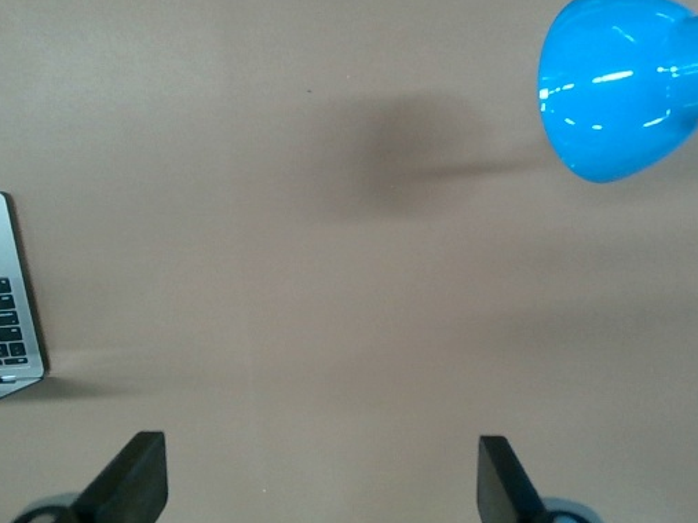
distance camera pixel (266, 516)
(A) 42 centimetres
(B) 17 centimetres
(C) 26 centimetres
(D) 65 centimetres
(D)
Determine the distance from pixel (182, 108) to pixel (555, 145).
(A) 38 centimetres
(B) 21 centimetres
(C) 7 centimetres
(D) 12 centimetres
(A)
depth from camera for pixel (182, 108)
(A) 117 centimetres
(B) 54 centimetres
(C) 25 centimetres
(B)
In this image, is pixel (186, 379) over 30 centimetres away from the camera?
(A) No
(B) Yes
(B)
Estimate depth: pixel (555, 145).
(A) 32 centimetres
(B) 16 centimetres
(A)
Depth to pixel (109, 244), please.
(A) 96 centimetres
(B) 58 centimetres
(B)
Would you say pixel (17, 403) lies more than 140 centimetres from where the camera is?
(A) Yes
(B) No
(B)
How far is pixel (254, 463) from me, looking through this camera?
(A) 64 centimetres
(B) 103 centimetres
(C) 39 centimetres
(A)
